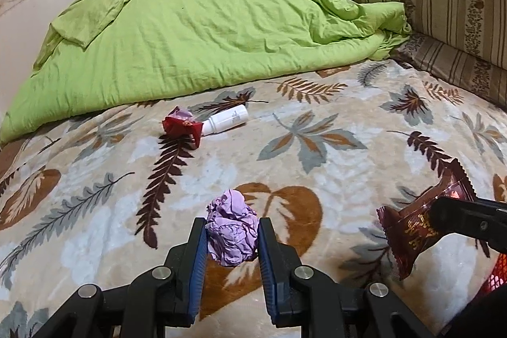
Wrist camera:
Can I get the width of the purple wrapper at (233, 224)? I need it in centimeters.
About 2.3 cm
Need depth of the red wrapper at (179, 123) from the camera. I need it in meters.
About 0.337 m
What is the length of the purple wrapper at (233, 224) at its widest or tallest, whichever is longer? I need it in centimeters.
About 3.6 cm
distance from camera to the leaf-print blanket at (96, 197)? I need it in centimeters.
About 29.5 cm
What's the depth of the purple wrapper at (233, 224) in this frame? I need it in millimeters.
About 106 mm
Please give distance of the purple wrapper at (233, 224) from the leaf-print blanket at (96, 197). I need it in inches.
About 10.4 in
